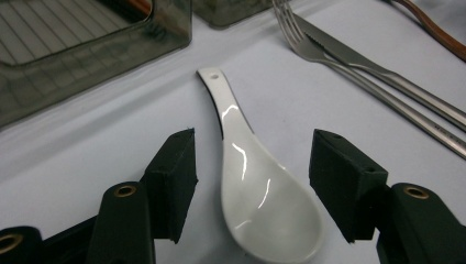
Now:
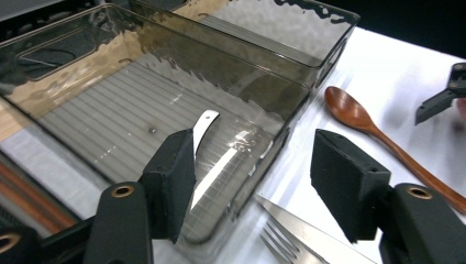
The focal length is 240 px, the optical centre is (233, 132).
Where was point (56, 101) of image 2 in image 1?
out of view
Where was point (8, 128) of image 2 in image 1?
out of view
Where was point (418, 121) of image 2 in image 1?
out of view
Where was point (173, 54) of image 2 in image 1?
out of view
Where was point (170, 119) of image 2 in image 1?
out of view
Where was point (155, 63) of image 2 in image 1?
out of view
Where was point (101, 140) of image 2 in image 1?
out of view
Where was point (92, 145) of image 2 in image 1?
out of view
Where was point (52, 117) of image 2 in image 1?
out of view
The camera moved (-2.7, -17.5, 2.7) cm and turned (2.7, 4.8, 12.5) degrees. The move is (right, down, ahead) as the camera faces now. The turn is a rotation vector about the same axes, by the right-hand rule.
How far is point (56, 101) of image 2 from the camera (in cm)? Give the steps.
Same point in image 1: out of view, so can't triangulate
Depth ≈ 27.4 cm
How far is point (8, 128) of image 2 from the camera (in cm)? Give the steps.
Same point in image 1: out of view, so can't triangulate
Depth ≈ 24.4 cm
